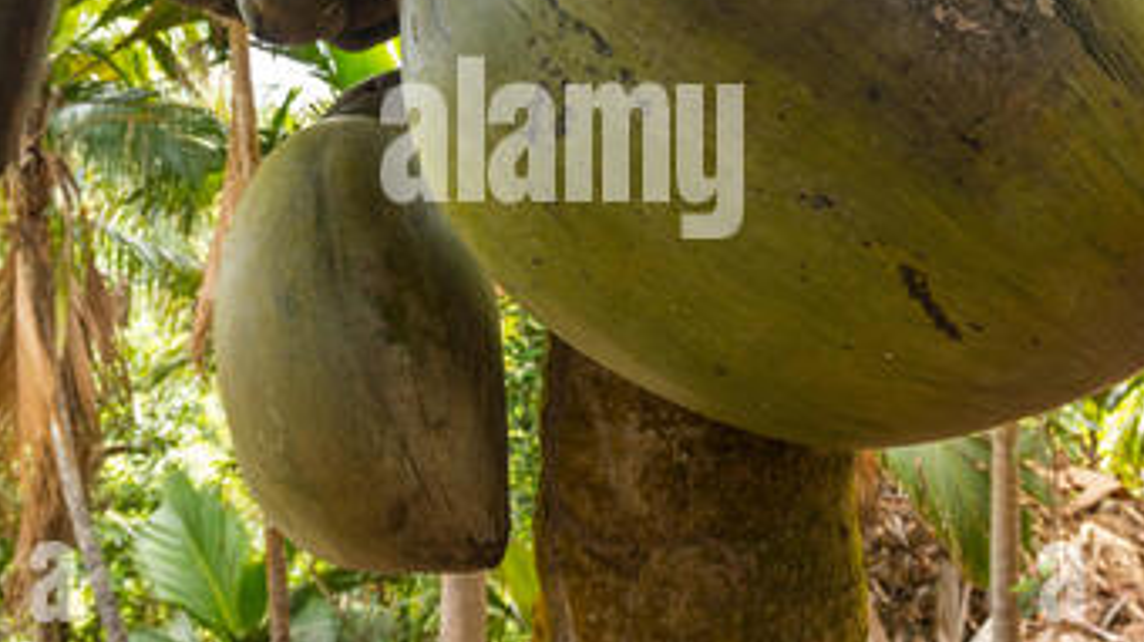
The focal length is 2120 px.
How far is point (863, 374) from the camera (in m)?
1.218
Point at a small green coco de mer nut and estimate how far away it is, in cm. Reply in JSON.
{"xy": [361, 364], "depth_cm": 148.9}
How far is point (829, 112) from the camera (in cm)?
117.5
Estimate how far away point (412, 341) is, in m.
1.497
